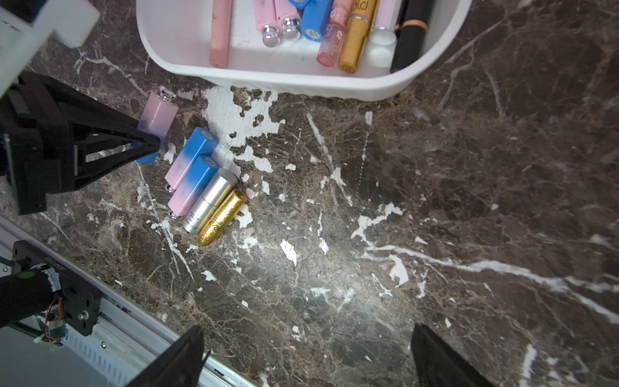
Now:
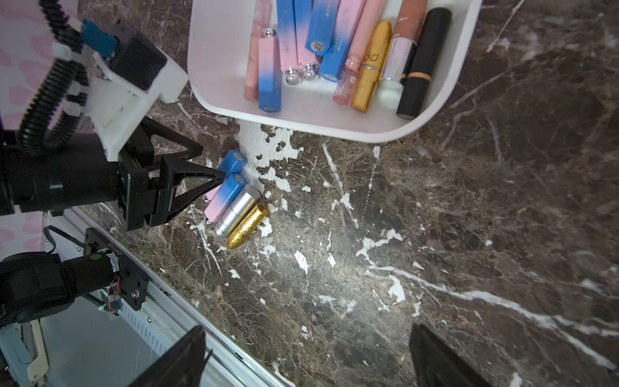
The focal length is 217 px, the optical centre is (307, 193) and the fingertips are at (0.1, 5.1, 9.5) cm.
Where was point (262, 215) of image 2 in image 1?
[240, 203]
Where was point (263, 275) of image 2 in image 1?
[244, 273]
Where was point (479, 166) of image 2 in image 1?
[480, 125]
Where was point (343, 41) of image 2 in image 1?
out of view
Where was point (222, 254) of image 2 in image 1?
[193, 254]
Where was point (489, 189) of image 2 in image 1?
[492, 148]
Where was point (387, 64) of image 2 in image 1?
[378, 14]
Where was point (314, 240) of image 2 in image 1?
[302, 225]
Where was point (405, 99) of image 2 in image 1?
[400, 50]
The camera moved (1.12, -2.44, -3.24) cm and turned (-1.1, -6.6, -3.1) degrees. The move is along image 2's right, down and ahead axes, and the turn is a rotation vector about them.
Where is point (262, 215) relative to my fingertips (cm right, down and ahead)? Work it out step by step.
Match in image 1: (240, 203)
Lens distortion: small
With the camera's turn undone = (240, 203) rotated by (1.1, 6.6, 3.1) degrees = (266, 196)
Disparity in y = 196 - 215 = -19 px
Pixels from centre = 196 - 193 = 3 px
Depth = (focal length · move down - pixels from centre · move ahead) / disparity = (217 · (-2.44) - 3 · (-3.24)) / (-19) = (-529.48 - (-9.72)) / (-19) = -519.76 / (-19) = 27.4 cm
Right of the camera ≈ -5.6 cm
Down from the camera ≈ 2.6 cm
From the fingertips = (right, down, depth) - fingertips = (-5.6, 2.6, 27.4) - (0.1, 5.1, 9.5) = (-5.7, -2.5, 17.9) cm
Between the fingers? no
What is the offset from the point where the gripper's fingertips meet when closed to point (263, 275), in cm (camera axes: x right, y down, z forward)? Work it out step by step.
Match in image 1: (244, 273)
Lens distortion: small, but non-square pixels can throw off triangulation
Depth by eye ≈ 28.7 cm
Right of the camera ≈ -5.8 cm
Down from the camera ≈ 10.0 cm
From the fingertips = (right, down, depth) - fingertips = (-5.8, 10.0, 28.7) - (0.1, 5.1, 9.5) = (-5.9, 4.9, 19.2) cm
Between the fingers? no
